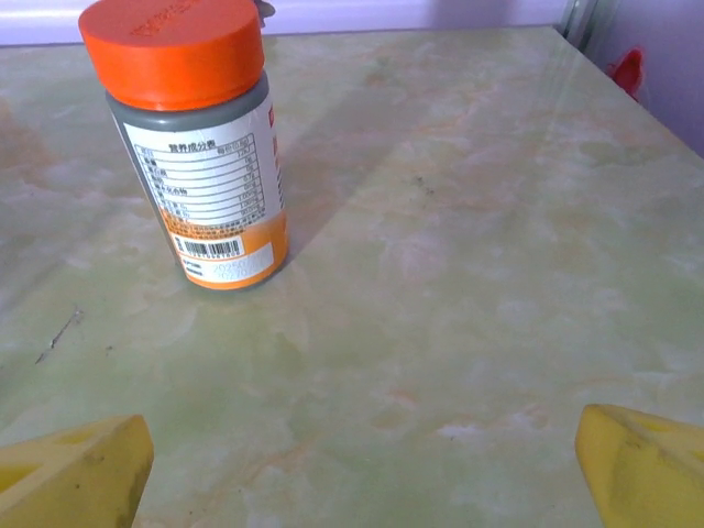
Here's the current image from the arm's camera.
(1) what correction lines the end effector up with the orange-capped bottle at 179,63? horizontal and vertical
In cm, please. Roughly is fine. Spell it out.
Solution: left five centimetres / up seven centimetres
(2) Along the direction of approach, how far does the orange-capped bottle at 179,63 lie ahead of the tips, in cm? Roughly is fine. Spell it out.
Solution: six centimetres
